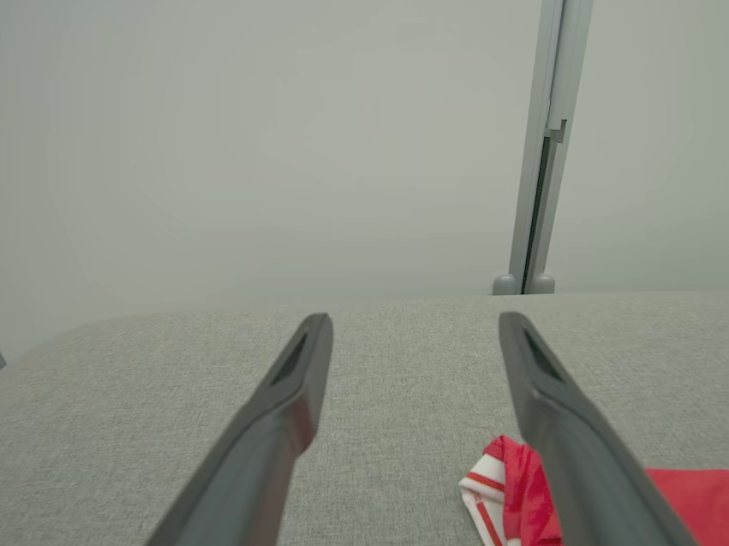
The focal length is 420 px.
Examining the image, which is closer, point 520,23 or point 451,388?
point 451,388

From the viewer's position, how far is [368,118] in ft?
2.161

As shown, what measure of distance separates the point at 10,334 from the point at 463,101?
919 mm

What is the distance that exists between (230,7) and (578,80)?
0.511 m

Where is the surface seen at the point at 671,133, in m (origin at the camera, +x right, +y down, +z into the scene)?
(0.502, -0.232, 0.626)

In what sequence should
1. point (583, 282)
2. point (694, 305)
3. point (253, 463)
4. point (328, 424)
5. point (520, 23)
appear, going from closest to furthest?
point (253, 463)
point (328, 424)
point (694, 305)
point (520, 23)
point (583, 282)

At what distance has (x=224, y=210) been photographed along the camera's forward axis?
0.732 meters

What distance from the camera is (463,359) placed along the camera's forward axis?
0.318m

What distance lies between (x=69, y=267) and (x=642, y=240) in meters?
1.015

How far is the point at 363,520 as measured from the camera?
0.204 meters

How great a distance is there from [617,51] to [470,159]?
268 millimetres

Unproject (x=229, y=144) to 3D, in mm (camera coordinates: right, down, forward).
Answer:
(-203, -197, 686)

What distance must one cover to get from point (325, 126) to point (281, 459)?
649 millimetres

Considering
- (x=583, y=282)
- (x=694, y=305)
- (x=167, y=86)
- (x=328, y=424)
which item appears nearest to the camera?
(x=328, y=424)

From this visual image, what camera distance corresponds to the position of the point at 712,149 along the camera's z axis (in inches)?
24.74

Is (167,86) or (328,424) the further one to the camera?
(167,86)

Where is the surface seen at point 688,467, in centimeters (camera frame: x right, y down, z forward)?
(18.2, 11.0, 20.4)

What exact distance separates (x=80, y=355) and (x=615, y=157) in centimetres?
75.7

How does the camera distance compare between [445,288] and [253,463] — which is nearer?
[253,463]

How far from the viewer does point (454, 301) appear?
0.419 metres

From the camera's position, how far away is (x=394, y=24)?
60.5cm

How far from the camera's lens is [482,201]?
2.296 ft

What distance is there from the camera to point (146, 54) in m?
0.641
